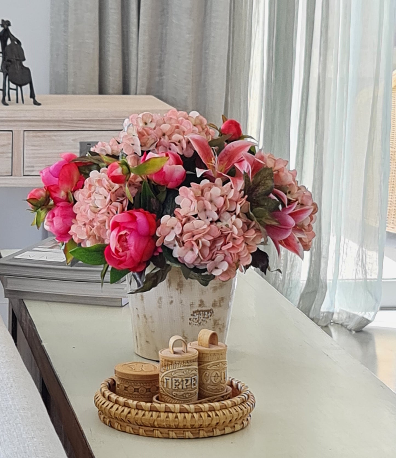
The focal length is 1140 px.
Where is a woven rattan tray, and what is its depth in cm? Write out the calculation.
Position in the image: (175, 414)
Opposite edges: (98, 413), (249, 414)
Apparent size = √((249 - 98)² + (414 - 413)²) = 151 px
Real size ≈ 24.4 cm
Distance from the camera = focal length × real size / apparent size = 1140 × 24.4 / 151 = 184.2 cm
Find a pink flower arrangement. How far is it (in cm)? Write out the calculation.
Position in the image: (176, 201)
Opposite edges: (27, 198), (316, 206)
Apparent size = √((316 - 27)² + (206 - 198)²) = 289 px
Real size ≈ 51.5 cm
Distance from the camera = focal length × real size / apparent size = 1140 × 51.5 / 289 = 203.1 cm
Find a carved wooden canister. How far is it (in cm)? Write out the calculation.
Position in the image: (210, 364)
Opposite edges: (207, 329), (214, 395)
Apparent size = √((214 - 207)² + (395 - 329)²) = 66 px
Real size ≈ 11.1 cm
Distance from the camera = focal length × real size / apparent size = 1140 × 11.1 / 66 = 191.7 cm
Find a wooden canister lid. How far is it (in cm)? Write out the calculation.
Position in the image: (137, 371)
Opposite edges: (114, 370), (159, 372)
Apparent size = √((159 - 114)² + (372 - 370)²) = 45 px
Real size ≈ 7.5 cm
Distance from the camera = focal length × real size / apparent size = 1140 × 7.5 / 45 = 190.0 cm
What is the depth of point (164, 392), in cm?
186.7
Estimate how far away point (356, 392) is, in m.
2.047
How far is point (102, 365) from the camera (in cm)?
214.2
